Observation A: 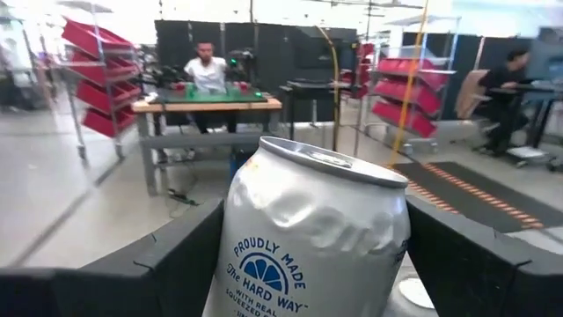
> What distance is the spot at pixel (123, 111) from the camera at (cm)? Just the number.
268.8
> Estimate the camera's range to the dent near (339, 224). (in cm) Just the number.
7.7
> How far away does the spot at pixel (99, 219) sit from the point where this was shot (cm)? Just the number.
180.8
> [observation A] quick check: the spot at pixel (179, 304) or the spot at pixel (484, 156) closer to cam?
spot at pixel (179, 304)
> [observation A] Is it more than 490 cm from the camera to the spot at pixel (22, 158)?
No.
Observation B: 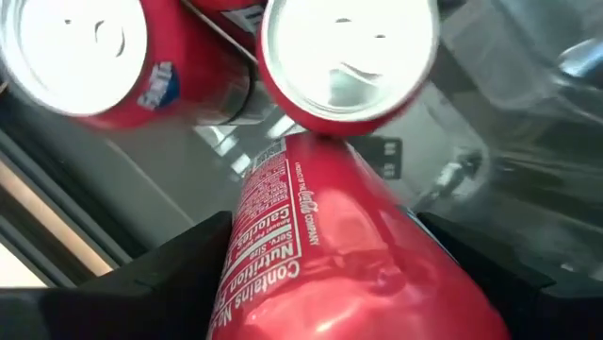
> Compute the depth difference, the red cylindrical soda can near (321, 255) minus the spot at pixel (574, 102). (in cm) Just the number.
-15.5
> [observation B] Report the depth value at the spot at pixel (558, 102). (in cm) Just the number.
21.5
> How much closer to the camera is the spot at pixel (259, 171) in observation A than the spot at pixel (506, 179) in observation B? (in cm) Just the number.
13.9
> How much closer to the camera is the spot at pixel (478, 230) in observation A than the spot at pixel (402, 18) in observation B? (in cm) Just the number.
2.0
